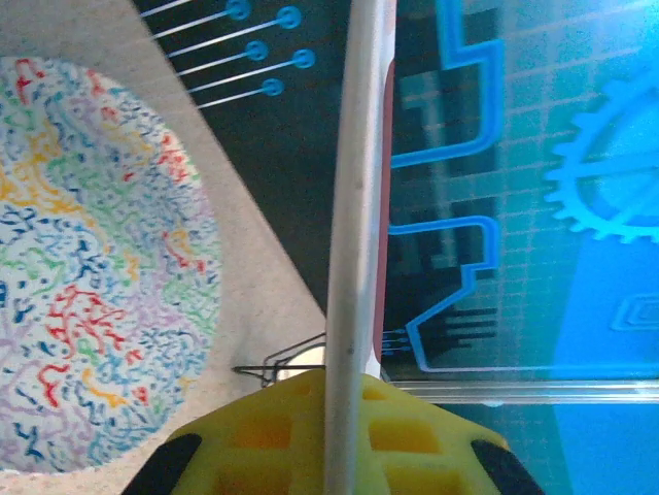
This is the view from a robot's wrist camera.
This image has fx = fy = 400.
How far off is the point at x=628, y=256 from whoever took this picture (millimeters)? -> Close to 537 mm.
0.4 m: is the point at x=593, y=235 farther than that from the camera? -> Yes.
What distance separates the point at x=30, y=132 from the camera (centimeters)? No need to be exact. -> Maybe 23 cm.
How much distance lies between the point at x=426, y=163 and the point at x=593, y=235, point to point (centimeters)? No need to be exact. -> About 26 cm apart.
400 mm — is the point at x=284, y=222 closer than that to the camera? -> No.
